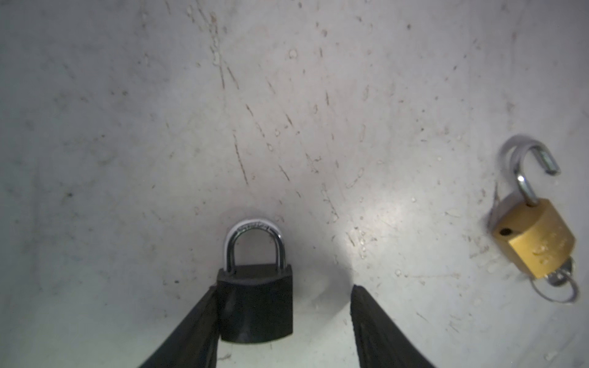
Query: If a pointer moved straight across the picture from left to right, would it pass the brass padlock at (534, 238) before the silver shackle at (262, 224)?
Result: No
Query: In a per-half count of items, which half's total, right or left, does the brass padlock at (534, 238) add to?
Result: Right
